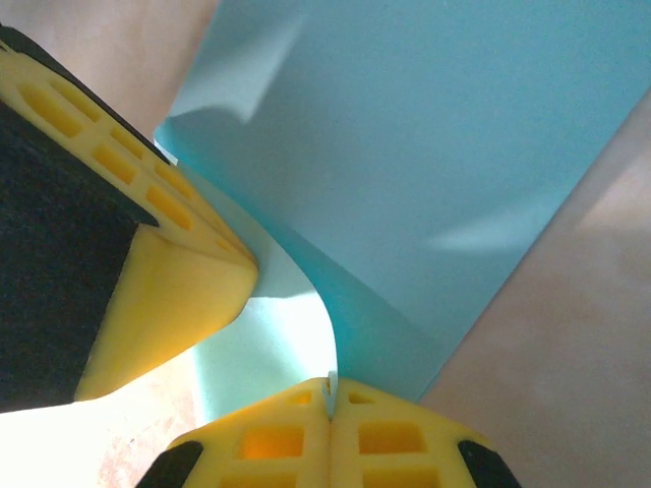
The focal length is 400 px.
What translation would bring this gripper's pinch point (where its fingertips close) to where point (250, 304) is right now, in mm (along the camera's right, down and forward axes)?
(-20, -21, 8)

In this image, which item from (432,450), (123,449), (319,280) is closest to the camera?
(432,450)

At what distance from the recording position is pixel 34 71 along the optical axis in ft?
0.228

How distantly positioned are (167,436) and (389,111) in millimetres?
109

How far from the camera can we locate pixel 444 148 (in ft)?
0.276

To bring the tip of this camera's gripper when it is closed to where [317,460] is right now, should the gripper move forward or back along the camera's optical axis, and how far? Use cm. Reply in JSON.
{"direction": "back", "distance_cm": 3.4}

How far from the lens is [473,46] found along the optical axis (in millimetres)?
81

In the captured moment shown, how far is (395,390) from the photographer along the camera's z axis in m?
0.089

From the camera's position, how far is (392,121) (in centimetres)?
8.8

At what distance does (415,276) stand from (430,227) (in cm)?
1.1

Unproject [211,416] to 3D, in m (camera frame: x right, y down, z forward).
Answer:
(-0.031, 0.046, 0.109)

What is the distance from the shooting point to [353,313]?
0.092m

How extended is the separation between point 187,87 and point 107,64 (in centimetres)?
3.4

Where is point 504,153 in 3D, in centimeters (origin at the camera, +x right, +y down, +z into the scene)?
(3.6, -1.9, 7.9)

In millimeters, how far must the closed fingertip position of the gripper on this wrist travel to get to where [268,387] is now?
17

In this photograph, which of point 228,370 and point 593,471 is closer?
point 593,471

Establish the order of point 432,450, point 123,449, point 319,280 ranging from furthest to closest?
point 123,449
point 319,280
point 432,450

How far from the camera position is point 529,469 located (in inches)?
3.10

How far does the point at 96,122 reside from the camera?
0.253 ft

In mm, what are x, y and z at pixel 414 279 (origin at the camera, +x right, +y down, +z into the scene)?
(19, 7, 87)

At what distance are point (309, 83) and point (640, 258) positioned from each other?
7.7 cm

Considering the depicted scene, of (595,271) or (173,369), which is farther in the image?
(173,369)

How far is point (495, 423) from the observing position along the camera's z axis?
81 mm

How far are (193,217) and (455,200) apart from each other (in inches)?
2.14

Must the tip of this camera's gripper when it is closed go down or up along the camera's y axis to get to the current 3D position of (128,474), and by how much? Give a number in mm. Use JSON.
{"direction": "down", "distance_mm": 35}

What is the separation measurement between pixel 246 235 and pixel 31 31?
0.381 ft
